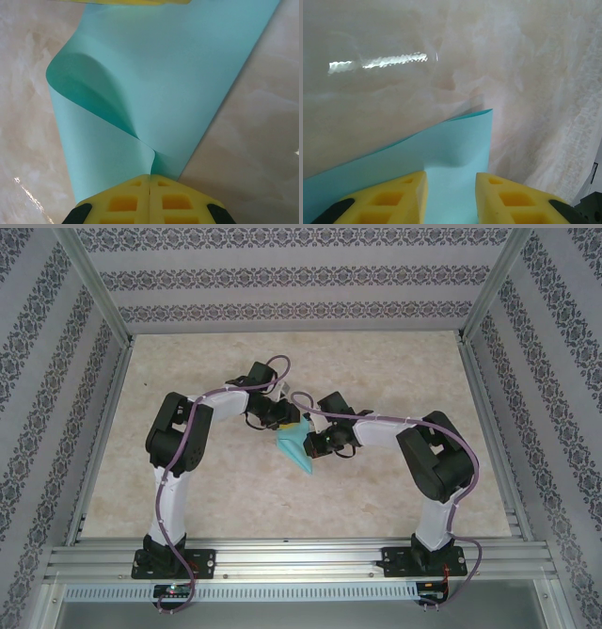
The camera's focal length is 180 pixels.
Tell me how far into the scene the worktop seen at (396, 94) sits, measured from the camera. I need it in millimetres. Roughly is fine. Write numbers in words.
seventy-one millimetres

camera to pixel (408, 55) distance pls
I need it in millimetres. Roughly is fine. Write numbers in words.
seventy millimetres

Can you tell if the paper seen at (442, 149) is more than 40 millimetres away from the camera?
yep

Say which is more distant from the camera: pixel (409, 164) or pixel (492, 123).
pixel (492, 123)

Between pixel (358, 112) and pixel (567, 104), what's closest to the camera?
pixel (358, 112)

